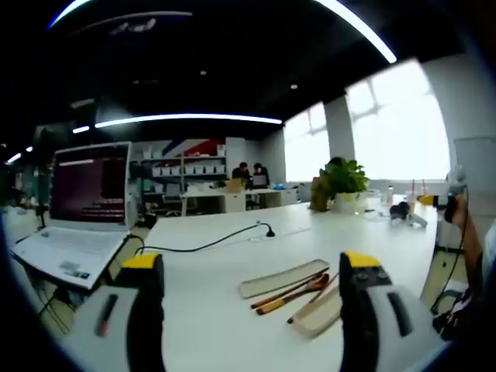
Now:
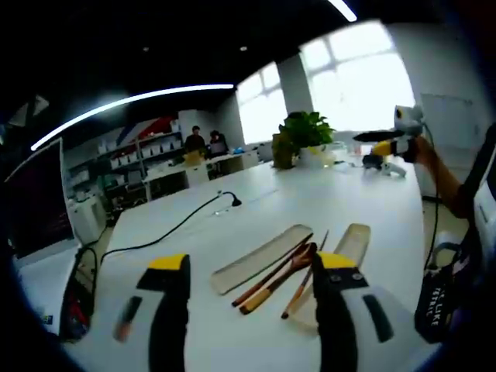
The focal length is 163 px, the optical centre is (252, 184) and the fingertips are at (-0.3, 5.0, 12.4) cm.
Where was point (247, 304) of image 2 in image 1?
[264, 308]
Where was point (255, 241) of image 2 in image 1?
[280, 266]
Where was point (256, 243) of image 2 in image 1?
[281, 268]
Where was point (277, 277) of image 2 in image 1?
[292, 294]
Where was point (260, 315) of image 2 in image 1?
[272, 317]
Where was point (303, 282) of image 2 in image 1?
[311, 300]
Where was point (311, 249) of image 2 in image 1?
[324, 278]
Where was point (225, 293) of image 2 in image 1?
[247, 297]
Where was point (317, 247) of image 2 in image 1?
[329, 277]
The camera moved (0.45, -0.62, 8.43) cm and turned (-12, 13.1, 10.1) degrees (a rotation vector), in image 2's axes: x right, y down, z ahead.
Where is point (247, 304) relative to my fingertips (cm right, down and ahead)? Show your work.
Match in image 1: (264, 308)
Lens distortion: too large to triangulate
Depth by eye ≈ 18.9 cm
Right of the camera ≈ -0.8 cm
Down from the camera ≈ 17.4 cm
From the fingertips = (right, down, depth) - fingertips = (-0.8, 17.4, 18.9) - (-0.3, 5.0, 12.4) = (-0.5, 12.4, 6.5) cm
Between the fingers? no
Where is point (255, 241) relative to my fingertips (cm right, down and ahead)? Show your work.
Match in image 1: (280, 266)
Lens distortion: too large to triangulate
Depth by eye ≈ 36.1 cm
Right of the camera ≈ 0.6 cm
Down from the camera ≈ 13.2 cm
From the fingertips = (right, down, depth) - fingertips = (0.6, 13.2, 36.1) - (-0.3, 5.0, 12.4) = (0.9, 8.2, 23.7) cm
Between the fingers? no
